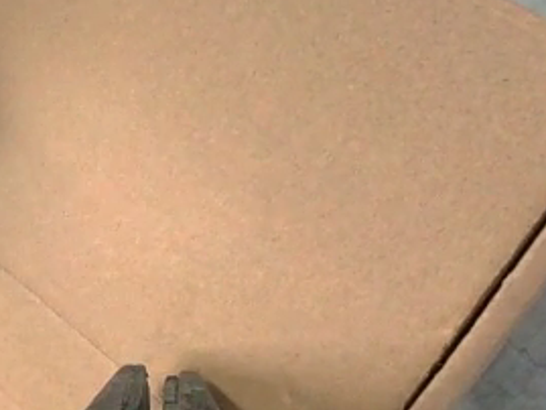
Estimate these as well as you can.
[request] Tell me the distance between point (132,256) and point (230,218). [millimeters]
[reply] Around 22 millimeters, point to point.
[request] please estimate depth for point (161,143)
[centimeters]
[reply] The camera is 14.7 centimeters from point (161,143).
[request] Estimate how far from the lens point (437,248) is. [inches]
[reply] Around 5.0 inches.
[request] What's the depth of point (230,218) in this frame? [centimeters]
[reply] Its depth is about 14.2 centimeters.
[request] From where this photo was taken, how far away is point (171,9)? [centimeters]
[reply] Somewhere near 14.5 centimeters.
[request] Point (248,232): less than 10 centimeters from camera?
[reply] No.
